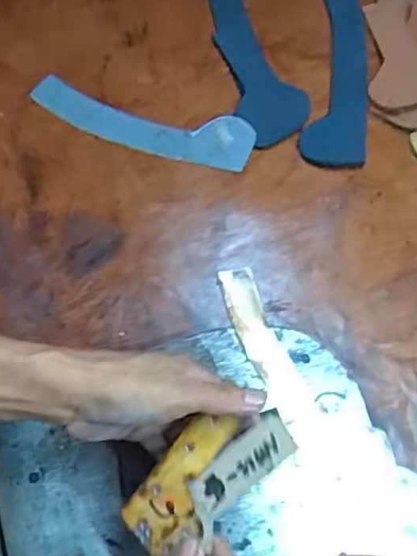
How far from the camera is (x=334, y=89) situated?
58.8cm

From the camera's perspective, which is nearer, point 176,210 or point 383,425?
point 383,425

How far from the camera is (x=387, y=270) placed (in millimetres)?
527

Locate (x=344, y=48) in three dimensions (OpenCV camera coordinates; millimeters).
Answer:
(126, -212, 603)

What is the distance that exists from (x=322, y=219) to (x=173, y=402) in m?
0.243

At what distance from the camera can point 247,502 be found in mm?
448

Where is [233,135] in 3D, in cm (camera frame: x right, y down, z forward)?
(2.2, -12.5, 56.4)

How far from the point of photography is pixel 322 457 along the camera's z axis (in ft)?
1.533

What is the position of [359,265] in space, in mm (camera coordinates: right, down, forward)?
(126, -10, 527)

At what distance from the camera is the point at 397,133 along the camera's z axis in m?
0.572

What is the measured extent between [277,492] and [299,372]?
96 millimetres

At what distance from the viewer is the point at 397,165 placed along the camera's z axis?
0.559 meters

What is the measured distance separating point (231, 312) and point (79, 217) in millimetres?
154

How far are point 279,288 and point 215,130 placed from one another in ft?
0.516

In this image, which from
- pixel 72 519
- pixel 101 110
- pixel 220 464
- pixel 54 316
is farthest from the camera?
pixel 101 110

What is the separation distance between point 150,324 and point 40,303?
9.0cm

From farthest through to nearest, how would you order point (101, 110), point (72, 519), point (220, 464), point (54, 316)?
point (101, 110) > point (54, 316) > point (72, 519) > point (220, 464)

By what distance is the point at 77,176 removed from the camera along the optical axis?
1.795ft

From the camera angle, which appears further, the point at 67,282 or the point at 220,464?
the point at 67,282

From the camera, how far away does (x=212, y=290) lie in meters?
0.512

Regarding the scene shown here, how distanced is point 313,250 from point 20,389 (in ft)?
0.902

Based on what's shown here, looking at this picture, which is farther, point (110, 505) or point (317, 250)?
point (317, 250)

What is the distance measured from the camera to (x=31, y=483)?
17.50 inches
